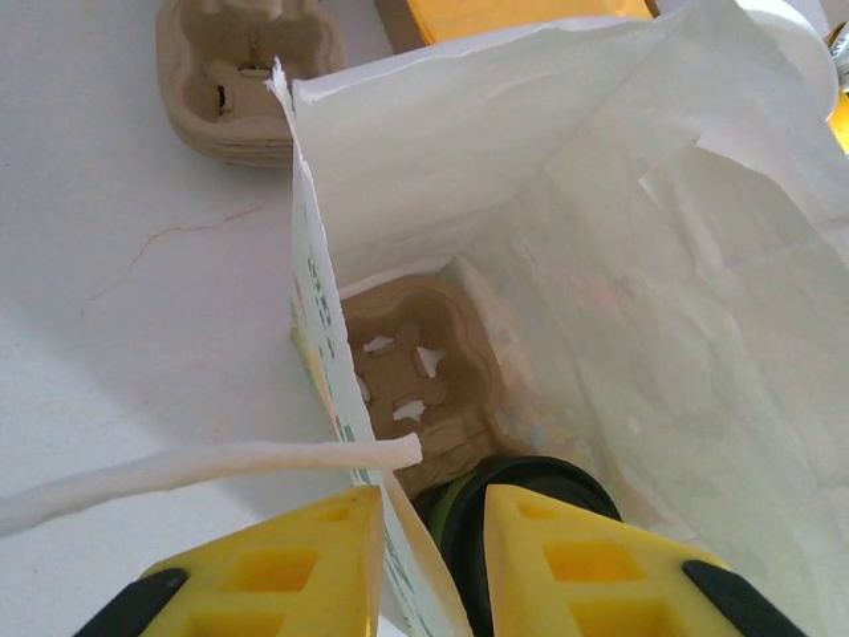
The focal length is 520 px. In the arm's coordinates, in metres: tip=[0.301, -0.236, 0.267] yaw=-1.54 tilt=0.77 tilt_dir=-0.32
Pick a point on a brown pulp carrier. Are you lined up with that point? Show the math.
Brown pulp carrier: at (418, 364)
Where the gripper would land if it went straight down: (311, 476)
Gap right in the picture ≈ 0.067 m
Gap up in the picture ≈ 0.072 m
Picture right, in the arm's axes = (cos(yaw), sin(yaw)) = (cos(-1.54), sin(-1.54)) = (0.031, -1.000)
Picture up, in the arm's axes = (-sin(yaw), cos(yaw)) = (1.000, 0.031)
Move = gap right * picture right + gap up * picture up = 0.067 * (0.031, -1.000) + 0.072 * (1.000, 0.031) = (0.074, -0.065) m
Target = tip + move = (0.301, -0.236) + (0.074, -0.065) = (0.375, -0.301) m
Length of the move = sqrt(0.074^2 + (-0.065)^2) = 0.098 m
Lined up (within 0.02 m)? 0.098 >= 0.02, so no
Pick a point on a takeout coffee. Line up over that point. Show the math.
Takeout coffee: at (539, 478)
Where the gripper would land if it went straight down: (311, 476)
Gap right in the picture ≈ 0.089 m
Gap up in the picture ≈ 0.000 m
Picture right, in the arm's axes = (cos(yaw), sin(yaw)) = (cos(-1.54), sin(-1.54)) = (0.031, -1.000)
Picture up, in the arm's axes = (-sin(yaw), cos(yaw)) = (1.000, 0.031)
Move = gap right * picture right + gap up * picture up = 0.089 * (0.031, -1.000) + 0.000 * (1.000, 0.031) = (0.003, -0.089) m
Target = tip + move = (0.301, -0.236) + (0.003, -0.089) = (0.304, -0.325) m
Length of the move = sqrt(0.003^2 + (-0.089)^2) = 0.089 m
Lined up to begin with (within 0.02 m)? 0.089 >= 0.02, so no
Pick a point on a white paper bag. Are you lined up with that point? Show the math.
White paper bag: at (597, 199)
Where the gripper would land if it went straight down: (311, 476)
Gap right in the picture ≈ 0.085 m
Gap up in the picture ≈ 0.103 m
Picture right, in the arm's axes = (cos(yaw), sin(yaw)) = (cos(-1.54), sin(-1.54)) = (0.031, -1.000)
Picture up, in the arm's axes = (-sin(yaw), cos(yaw)) = (1.000, 0.031)
Move = gap right * picture right + gap up * picture up = 0.085 * (0.031, -1.000) + 0.103 * (1.000, 0.031) = (0.106, -0.082) m
Target = tip + move = (0.301, -0.236) + (0.106, -0.082) = (0.407, -0.318) m
Length of the move = sqrt(0.106^2 + (-0.082)^2) = 0.134 m
Lined up (within 0.02 m)? 0.134 >= 0.02, so no
